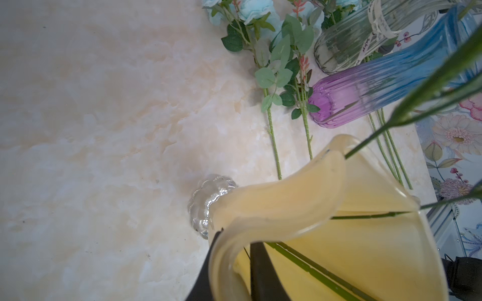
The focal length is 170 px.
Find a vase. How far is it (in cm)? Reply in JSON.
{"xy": [354, 92], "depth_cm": 30.1}
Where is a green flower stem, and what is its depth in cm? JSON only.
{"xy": [404, 171], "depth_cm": 51.0}
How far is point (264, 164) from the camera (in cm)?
31.9
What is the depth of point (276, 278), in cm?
6.0
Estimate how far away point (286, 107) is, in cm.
35.6
